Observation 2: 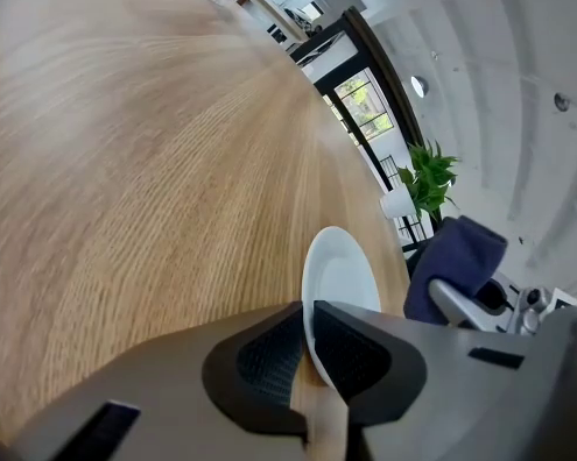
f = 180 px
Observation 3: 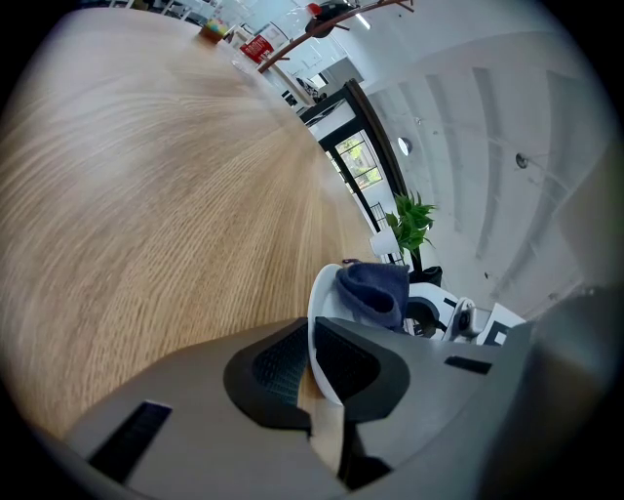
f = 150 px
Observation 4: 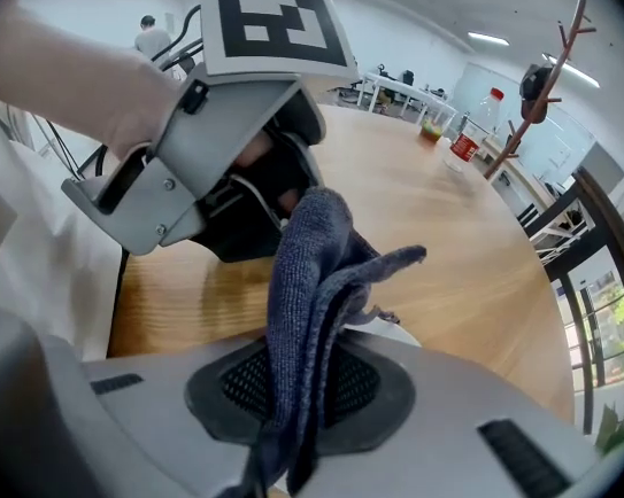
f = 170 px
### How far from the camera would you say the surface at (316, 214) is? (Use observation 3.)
Approx. 20.8 centimeters

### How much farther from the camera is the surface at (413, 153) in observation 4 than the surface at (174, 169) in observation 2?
25.2 centimeters

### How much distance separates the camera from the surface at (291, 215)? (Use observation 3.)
Approx. 15.2 centimeters

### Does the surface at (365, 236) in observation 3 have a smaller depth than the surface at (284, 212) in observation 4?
No

